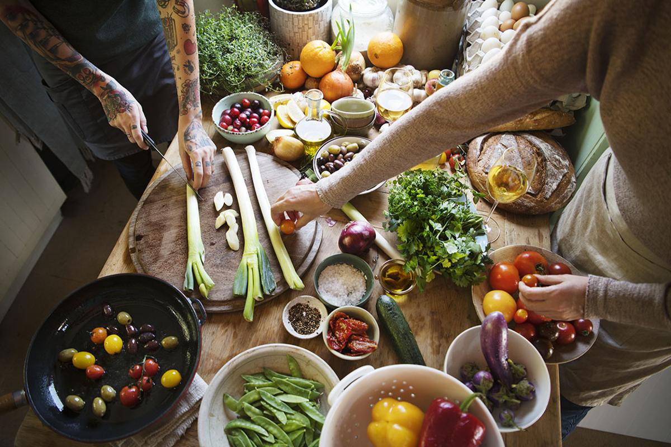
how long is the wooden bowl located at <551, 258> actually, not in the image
25.7 centimeters
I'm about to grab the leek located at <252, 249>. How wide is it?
3.3 centimeters
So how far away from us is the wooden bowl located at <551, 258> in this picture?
94.6 centimeters
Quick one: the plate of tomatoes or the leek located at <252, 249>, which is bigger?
the leek
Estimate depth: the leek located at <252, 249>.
99.1 centimeters
